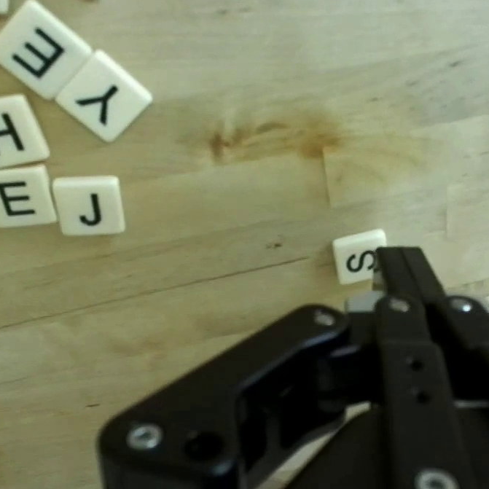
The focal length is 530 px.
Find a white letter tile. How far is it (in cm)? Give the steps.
Location: (37, 49)
Opposite edges: (17, 77), (63, 22)
Span in pixels = sqrt((63 - 17)**2 + (77 - 22)**2) = 72 px
True span ~ 1.9 cm
Distance from the camera = focal length * true span / span in pixels = 530 * 1.9 / 72 = 14.0 cm
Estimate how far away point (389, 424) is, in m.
0.080
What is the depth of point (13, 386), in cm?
20.1
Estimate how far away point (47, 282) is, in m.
0.179
